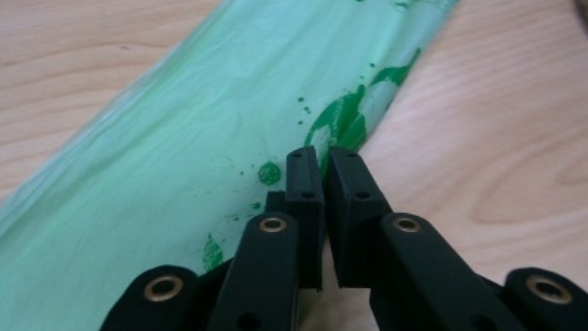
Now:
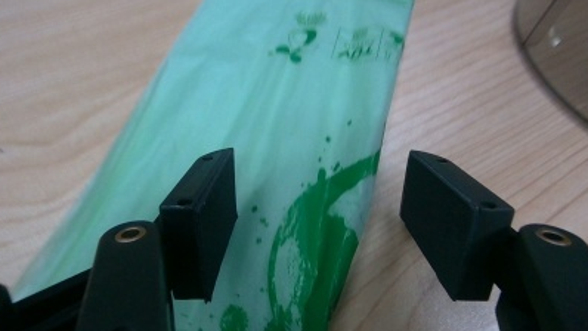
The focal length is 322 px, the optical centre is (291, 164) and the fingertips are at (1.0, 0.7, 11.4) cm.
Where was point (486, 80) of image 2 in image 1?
[545, 36]
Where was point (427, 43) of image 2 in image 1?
[495, 1]
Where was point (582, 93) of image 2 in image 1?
out of view
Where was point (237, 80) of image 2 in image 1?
[304, 4]
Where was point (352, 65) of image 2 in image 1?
[406, 11]
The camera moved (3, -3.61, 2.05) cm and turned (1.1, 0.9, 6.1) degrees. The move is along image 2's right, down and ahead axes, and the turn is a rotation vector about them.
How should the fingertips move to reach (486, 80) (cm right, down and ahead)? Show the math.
Match in image 1: (545, 36)
Lens distortion: small
Without the rotation = (545, 36) rotated by (-1.1, -0.9, -6.1) degrees = (521, 19)
Parallax in y = 19 - 80 = -61 px
Pixels from centre = 19 - 164 = -145 px
Depth = (focal length * move down - pixels from centre * move ahead) / parallax = (322 * (-3.61) - (-145) * 2.05) / (-61) = (-1162.42 - (-297.25)) / (-61) = -865.17 / (-61) = 14.2 cm
Right of the camera ~ 8.8 cm
Down from the camera ~ -3.7 cm
From the fingertips = (right, down, depth) - fingertips = (8.8, -3.7, 14.2) - (1.0, 0.7, 11.4) = (7.8, -4.4, 2.8) cm
Would closing now pinch that exact spot? no
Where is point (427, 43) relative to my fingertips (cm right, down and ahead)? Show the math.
Match in image 1: (495, 1)
Lens distortion: small
Without the rotation = (495, 1) rotated by (-1.1, -0.9, -6.1) degrees = (468, -10)
Parallax in y = -10 - 43 = -53 px
Pixels from centre = -10 - 164 = -174 px
Depth = (focal length * move down - pixels from centre * move ahead) / parallax = (322 * (-3.61) - (-174) * 2.05) / (-53) = (-1162.42 - (-356.7)) / (-53) = -805.72 / (-53) = 15.2 cm
Right of the camera = (x - centre x) * depth / focal length = (427 - 291) * 15.2 / 322 = 6.4 cm
Down from the camera = (y - centre y) * depth / focal length = (43 - 164) * 15.2 / 322 = -5.7 cm
From the fingertips = (right, down, depth) - fingertips = (6.4, -5.7, 15.2) - (1.0, 0.7, 11.4) = (5.4, -6.4, 3.8) cm
Would closing now pinch that exact spot? no
